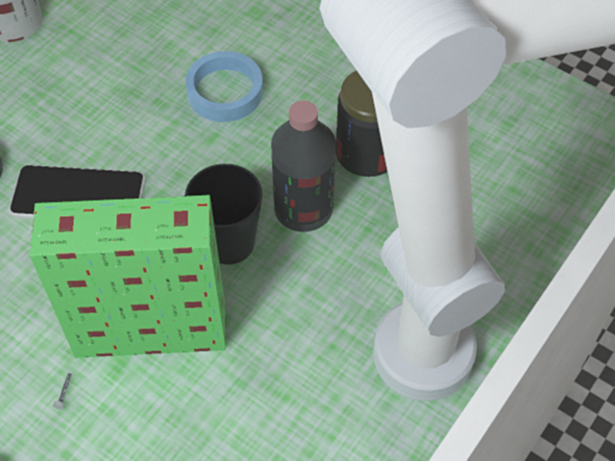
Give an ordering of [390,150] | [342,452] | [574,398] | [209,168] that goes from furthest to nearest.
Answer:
1. [574,398]
2. [209,168]
3. [342,452]
4. [390,150]

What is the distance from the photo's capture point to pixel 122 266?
3.040 ft

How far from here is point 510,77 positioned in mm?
1295

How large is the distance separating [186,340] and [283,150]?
0.225 meters

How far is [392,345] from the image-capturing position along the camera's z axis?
105.1 cm

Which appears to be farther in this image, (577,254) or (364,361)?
(364,361)

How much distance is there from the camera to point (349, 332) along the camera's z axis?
43.22 inches

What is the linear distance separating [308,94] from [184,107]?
0.157 m

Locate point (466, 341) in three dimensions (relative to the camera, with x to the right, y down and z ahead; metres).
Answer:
(0.166, 0.116, 1.054)

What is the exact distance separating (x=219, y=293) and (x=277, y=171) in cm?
15.6

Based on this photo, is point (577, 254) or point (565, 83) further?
point (565, 83)

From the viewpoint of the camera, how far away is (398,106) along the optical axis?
1.960 feet

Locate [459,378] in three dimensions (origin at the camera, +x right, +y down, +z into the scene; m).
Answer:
(0.156, 0.152, 1.034)

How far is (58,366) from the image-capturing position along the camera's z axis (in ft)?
3.529

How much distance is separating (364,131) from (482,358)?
28.2cm

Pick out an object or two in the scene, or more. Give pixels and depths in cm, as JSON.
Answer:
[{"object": "phone", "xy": [71, 186], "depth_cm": 119.1}, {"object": "cup", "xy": [231, 206], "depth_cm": 115.0}]

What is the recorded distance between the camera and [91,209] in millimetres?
928

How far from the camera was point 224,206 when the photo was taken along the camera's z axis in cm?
114.8
